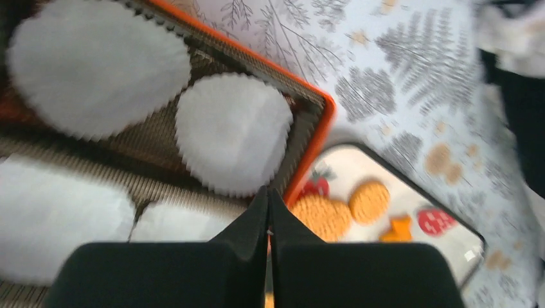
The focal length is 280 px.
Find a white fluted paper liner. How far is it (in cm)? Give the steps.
Pixel: (99, 65)
Edge pixels: (35, 109), (150, 20)
Size in pixels = √((150 - 35)² + (109 - 20)²) = 145 px
Physical size ≈ 10.0 cm
Depth = focal length · physical size / size in pixels = 280 · 10.0 / 145 = 19.3 cm
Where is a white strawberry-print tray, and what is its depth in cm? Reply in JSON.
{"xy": [345, 167], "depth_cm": 29.1}
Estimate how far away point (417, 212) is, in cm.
35.6
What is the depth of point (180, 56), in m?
0.209
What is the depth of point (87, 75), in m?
0.193
